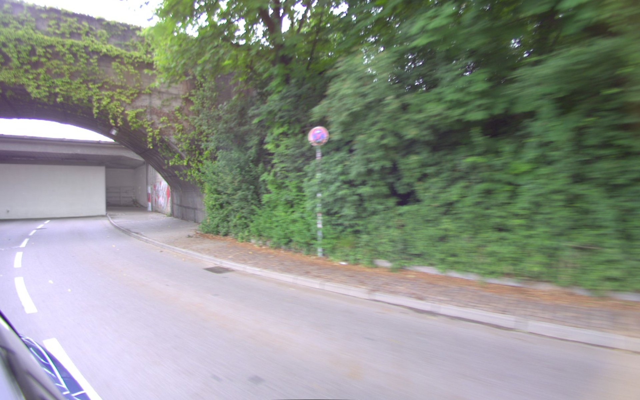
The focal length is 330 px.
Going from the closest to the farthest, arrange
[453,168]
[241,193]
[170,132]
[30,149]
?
[453,168]
[241,193]
[170,132]
[30,149]

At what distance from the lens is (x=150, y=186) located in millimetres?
29687

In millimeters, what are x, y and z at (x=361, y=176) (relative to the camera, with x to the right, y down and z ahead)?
(956, -442, 6886)

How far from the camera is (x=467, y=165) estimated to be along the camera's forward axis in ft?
18.8

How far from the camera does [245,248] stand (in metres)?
9.63

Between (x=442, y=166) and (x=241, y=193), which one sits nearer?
(x=442, y=166)

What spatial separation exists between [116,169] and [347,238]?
1488 inches

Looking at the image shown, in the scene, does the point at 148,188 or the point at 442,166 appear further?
the point at 148,188

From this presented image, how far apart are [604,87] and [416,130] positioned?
8.07ft

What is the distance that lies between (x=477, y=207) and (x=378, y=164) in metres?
1.86

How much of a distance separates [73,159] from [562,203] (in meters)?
34.0

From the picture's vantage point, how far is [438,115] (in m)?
5.26

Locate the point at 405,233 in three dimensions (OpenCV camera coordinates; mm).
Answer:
(1712, 642, 6315)

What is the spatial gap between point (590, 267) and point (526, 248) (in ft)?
2.50

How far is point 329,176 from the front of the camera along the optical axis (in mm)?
7289

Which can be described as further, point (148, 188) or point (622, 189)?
point (148, 188)

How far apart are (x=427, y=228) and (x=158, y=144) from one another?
13181mm

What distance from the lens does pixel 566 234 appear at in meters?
4.74

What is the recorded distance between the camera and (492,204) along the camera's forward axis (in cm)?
546

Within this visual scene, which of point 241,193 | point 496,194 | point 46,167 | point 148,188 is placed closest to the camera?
point 496,194

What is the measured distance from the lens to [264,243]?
9688 mm

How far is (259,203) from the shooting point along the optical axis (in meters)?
10.8

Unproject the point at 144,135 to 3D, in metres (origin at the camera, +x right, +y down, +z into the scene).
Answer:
(-7.64, -2.77, 14.90)
